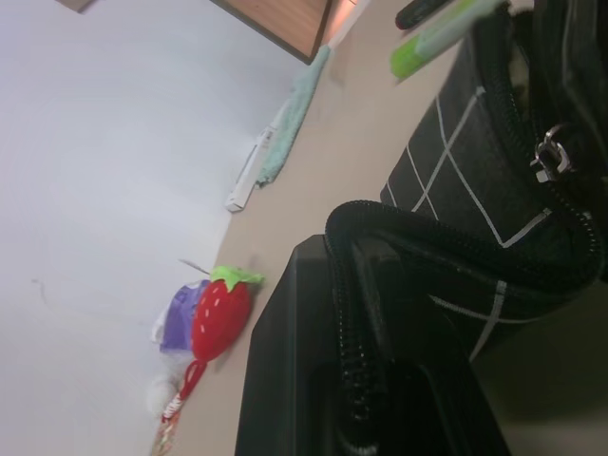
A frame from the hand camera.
Give the depth of the surface at (330, 266) relative to the camera.
A. 127 mm
B. 71 mm
C. 40 mm
D. 227 mm
B
The surface at (172, 378) is how far from the camera?
A. 1210 mm
B. 843 mm
C. 410 mm
D. 588 mm
D
How far apart, point to point, are the surface at (138, 416) and the surface at (228, 275)?
A. 342 mm
B. 546 mm
A
